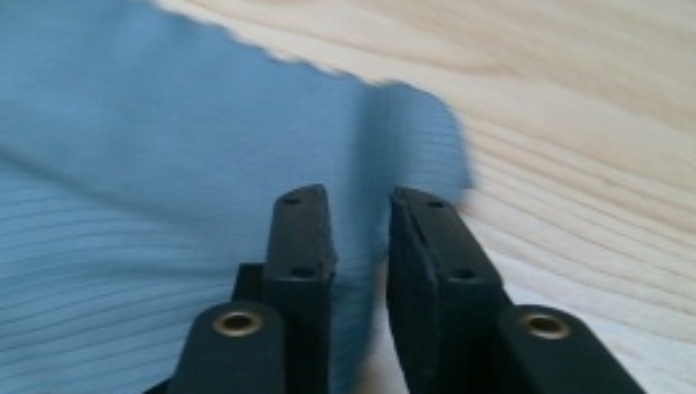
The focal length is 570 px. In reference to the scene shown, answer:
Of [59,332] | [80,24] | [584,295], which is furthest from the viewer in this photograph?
[80,24]

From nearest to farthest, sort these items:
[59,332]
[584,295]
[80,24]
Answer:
[59,332] < [584,295] < [80,24]

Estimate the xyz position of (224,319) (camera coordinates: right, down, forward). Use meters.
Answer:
(-0.015, 0.015, 0.069)

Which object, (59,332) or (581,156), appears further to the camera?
(581,156)

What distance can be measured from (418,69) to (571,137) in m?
0.04

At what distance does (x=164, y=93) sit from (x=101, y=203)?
0.04 meters

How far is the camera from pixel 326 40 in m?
0.17

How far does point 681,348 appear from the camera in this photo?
12.9cm

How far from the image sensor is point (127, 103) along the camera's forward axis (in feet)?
0.48

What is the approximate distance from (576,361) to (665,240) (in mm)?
94

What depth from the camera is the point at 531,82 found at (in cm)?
16.6

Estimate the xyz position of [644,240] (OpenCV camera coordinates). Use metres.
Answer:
(0.072, 0.011, 0.143)

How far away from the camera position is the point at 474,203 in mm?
144

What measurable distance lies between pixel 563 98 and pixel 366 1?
0.07 metres

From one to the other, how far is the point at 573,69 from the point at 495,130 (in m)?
0.03

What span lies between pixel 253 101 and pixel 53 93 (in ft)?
0.17

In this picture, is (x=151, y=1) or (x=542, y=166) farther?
(x=151, y=1)

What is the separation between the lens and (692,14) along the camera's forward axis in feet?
0.60

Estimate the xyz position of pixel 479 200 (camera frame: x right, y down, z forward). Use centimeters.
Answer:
(3.2, 0.1, 14.5)

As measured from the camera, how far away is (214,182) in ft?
0.42

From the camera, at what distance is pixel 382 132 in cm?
13.4

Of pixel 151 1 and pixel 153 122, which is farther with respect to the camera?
pixel 151 1

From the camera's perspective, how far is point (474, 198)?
0.476ft
